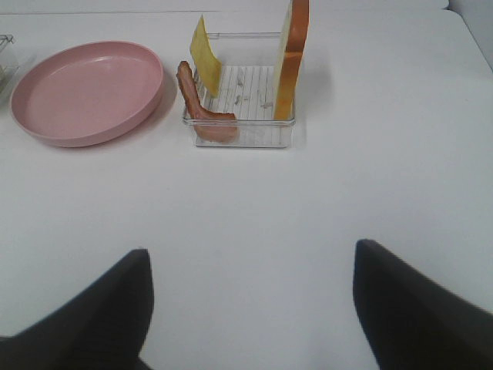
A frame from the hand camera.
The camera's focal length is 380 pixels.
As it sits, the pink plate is 0.03 meters tall.
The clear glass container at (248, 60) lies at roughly 0.58 meters from the camera.
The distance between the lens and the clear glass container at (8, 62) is 0.62 meters.
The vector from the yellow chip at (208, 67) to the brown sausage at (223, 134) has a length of 0.12 meters.
